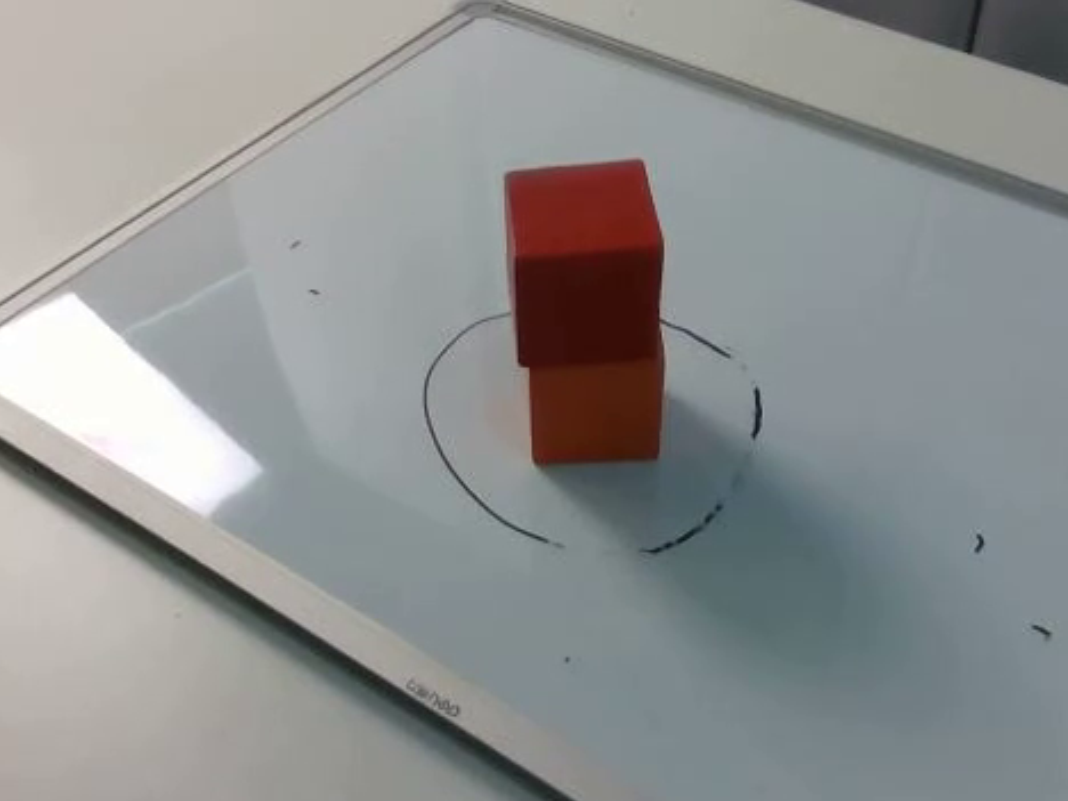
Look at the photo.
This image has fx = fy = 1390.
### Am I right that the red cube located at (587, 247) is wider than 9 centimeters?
nope

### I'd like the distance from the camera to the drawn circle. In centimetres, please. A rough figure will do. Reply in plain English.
Maybe 52 centimeters.

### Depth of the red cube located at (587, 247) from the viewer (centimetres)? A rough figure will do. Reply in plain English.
Looks like 46 centimeters.

